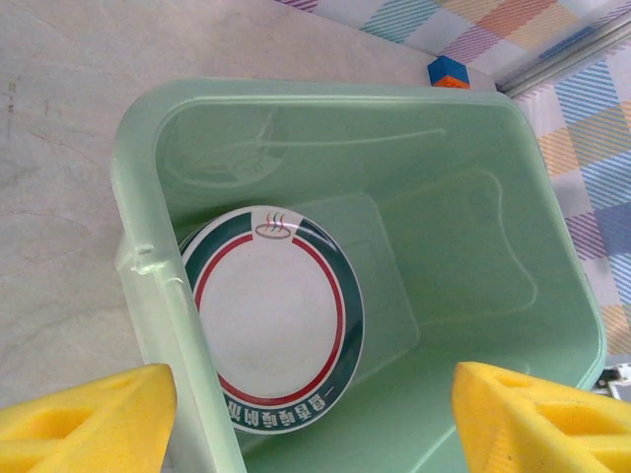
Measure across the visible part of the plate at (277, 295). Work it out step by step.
True span ≈ 18.0 cm
Edges: (249, 207), (315, 419)
Apparent span = √((315 - 249)² + (419 - 207)²) = 222 px
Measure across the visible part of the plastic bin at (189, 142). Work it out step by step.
True span ≈ 39.0 cm
Edges: (120, 275), (584, 275)
Apparent span = 584 - 120 = 464 px
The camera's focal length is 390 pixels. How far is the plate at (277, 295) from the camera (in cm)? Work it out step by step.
Distance = focal length · true span / apparent span = 390 · 18.0 / 222 = 31.6 cm
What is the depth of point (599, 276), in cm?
71.4
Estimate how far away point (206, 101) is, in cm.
16.7
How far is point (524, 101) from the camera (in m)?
0.816
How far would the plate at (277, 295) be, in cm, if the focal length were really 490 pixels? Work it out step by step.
Distance = focal length · true span / apparent span = 490 · 18.0 / 222 = 39.7 cm
